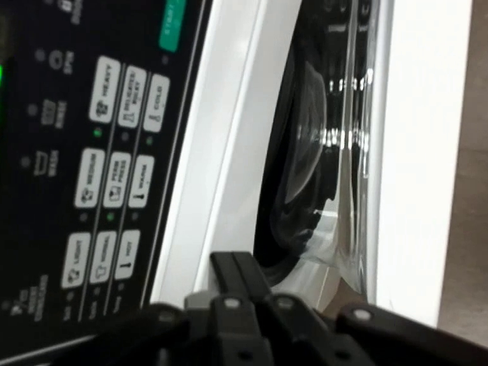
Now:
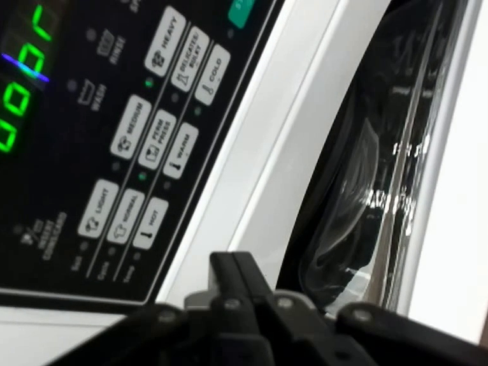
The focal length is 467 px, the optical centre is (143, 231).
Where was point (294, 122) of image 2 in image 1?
[241, 115]
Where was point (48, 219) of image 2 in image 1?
[31, 285]
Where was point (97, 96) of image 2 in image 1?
[52, 162]
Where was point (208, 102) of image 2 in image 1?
[157, 129]
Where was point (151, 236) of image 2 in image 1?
[130, 265]
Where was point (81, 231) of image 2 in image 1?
[64, 284]
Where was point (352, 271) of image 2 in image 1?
[319, 212]
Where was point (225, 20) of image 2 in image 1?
[158, 49]
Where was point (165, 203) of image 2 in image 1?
[136, 232]
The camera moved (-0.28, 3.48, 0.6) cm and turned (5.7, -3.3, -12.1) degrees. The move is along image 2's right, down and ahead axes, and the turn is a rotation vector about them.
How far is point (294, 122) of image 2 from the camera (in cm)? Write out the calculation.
Same point in image 1: (241, 115)
Lens distortion: small
Without the rotation = (241, 115) rotated by (-5.7, 3.3, 12.1) degrees = (285, 187)
Parallax in y = 187 - 122 = 65 px
Pixels from centre = 187 - 231 = -44 px
Depth = (focal length · move down - pixels from centre · move ahead) / parallax = (467 · 3.48 - (-44) · 0.6) / 65 = (1625.16 - (-26.4)) / 65 = 1651.56 / 65 = 25.4 cm
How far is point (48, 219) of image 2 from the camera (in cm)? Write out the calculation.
Same point in image 1: (31, 285)
Lens distortion: small
Without the rotation = (31, 285) rotated by (-5.7, 3.3, 12.1) degrees = (44, 309)
Parallax in y = 309 - 219 = 90 px
Pixels from centre = 309 - 231 = 78 px
Depth = (focal length · move down - pixels from centre · move ahead) / parallax = (467 · 3.48 - 78 · 0.6) / 90 = (1625.16 - 46.8) / 90 = 1578.36 / 90 = 17.5 cm
